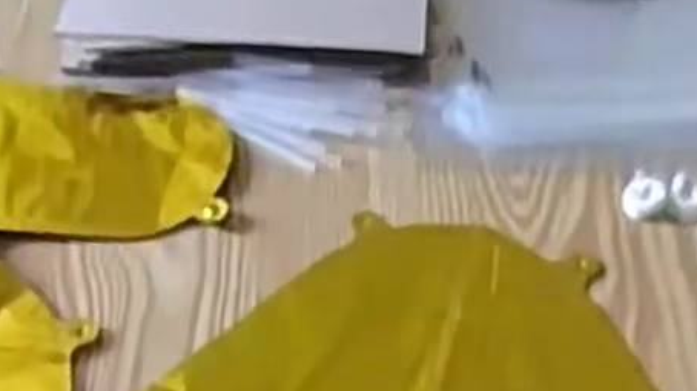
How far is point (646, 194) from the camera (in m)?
0.60
